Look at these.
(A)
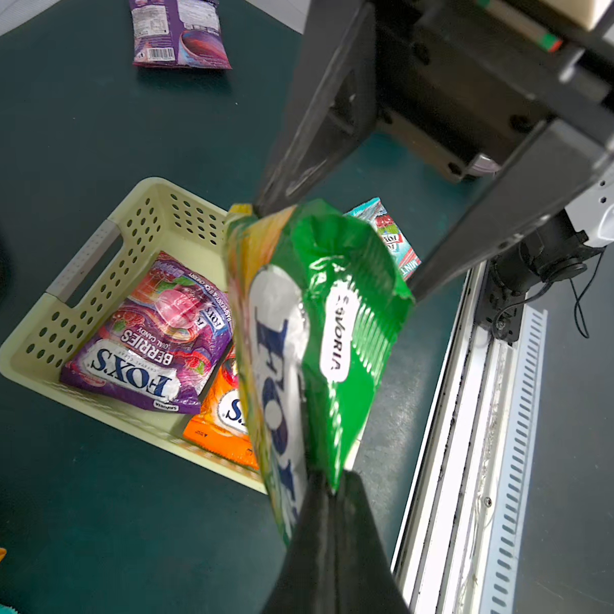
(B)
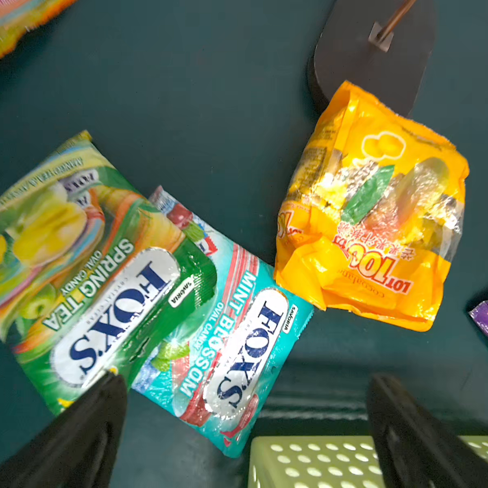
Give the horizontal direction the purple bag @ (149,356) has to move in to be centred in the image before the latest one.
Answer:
right
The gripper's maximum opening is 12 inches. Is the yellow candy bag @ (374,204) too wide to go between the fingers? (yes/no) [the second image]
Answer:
no
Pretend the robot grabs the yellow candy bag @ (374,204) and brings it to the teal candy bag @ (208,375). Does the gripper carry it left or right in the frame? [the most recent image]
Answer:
left
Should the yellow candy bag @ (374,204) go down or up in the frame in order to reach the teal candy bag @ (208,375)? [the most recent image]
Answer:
down
